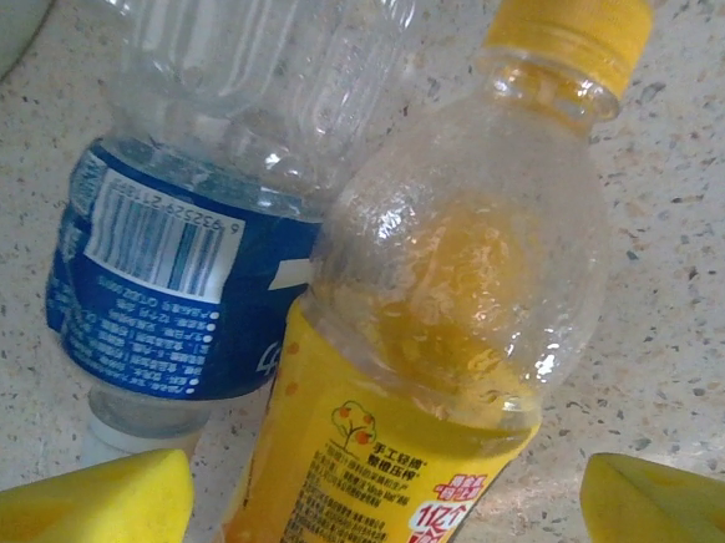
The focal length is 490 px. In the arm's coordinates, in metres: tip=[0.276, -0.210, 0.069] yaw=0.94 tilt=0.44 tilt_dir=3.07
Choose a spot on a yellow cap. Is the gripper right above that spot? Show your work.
Yellow cap: pixel (596, 37)
Where the gripper would land: (385, 476)
Error right in the picture ≈ 0.036 m
Error up in the picture ≈ 0.081 m
Picture right, in the arm's axes = (cos(yaw), sin(yaw)) = (cos(0.94), sin(0.94)) = (0.590, 0.808)
Picture up, in the arm's axes = (-sin(yaw), cos(yaw)) = (-0.808, 0.590)
Move = error right * picture right + error up * picture up = 0.036 * (0.590, 0.808) + 0.081 * (-0.808, 0.590) = (-0.044, 0.077) m
Target = tip + move = (0.276, -0.210) + (-0.044, 0.077) = (0.232, -0.133) m
Distance to move = sqrt((-0.044)^2 + 0.077^2) = 0.089 m
Lined up (within 0.02 m)? 0.089 >= 0.02, so no
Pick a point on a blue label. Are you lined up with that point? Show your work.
Blue label: pixel (172, 287)
Where the gripper would land: (385, 476)
Error right in the picture ≈ -0.044 m
Error up in the picture ≈ 0.036 m
Picture right, in the arm's axes = (cos(yaw), sin(yaw)) = (cos(0.94), sin(0.94)) = (0.590, 0.808)
Picture up, in the arm's axes = (-sin(yaw), cos(yaw)) = (-0.808, 0.590)
Move = error right * picture right + error up * picture up = -0.044 * (0.590, 0.808) + 0.036 * (-0.808, 0.590) = (-0.055, -0.014) m
Target = tip + move = (0.276, -0.210) + (-0.055, -0.014) = (0.221, -0.224) m
Distance to move = sqrt((-0.055)^2 + (-0.014)^2) = 0.057 m
Lined up (within 0.02 m)? 0.057 >= 0.02, so no
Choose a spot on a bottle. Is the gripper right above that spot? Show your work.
Bottle: pixel (202, 233)
Where the gripper would land: (385, 476)
Error right in the picture ≈ -0.036 m
Error up in the picture ≈ 0.046 m
Picture right, in the arm's axes = (cos(yaw), sin(yaw)) = (cos(0.94), sin(0.94)) = (0.590, 0.808)
Picture up, in the arm's axes = (-sin(yaw), cos(yaw)) = (-0.808, 0.590)
Move = error right * picture right + error up * picture up = -0.036 * (0.590, 0.808) + 0.046 * (-0.808, 0.590) = (-0.058, -0.002) m
Target = tip + move = (0.276, -0.210) + (-0.058, -0.002) = (0.218, -0.212) m
Distance to move = sqrt((-0.058)^2 + (-0.002)^2) = 0.058 m
Lined up (within 0.02 m)? 0.058 >= 0.02, so no
